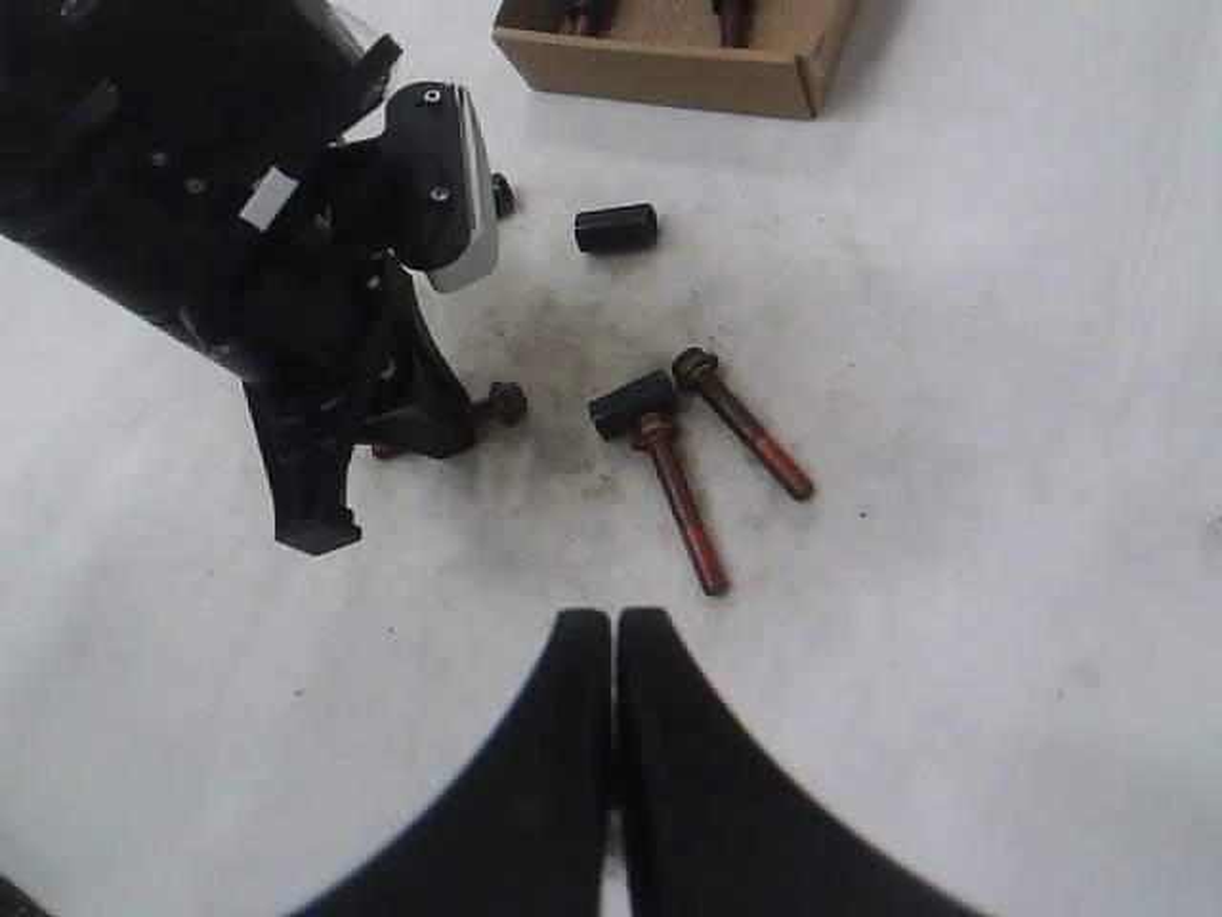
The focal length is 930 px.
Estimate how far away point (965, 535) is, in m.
0.324
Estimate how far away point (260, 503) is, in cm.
43.6
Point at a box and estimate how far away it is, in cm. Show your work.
Position in the image: (659, 75)
Endpoints: (508, 60), (837, 60)
Size in pixels = 837 - 508 = 329 px
Actual size ≈ 15.5 cm
Distance = focal length × actual size / size in pixels = 930 × 15.5 / 329 = 43.8 cm
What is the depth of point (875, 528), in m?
0.336
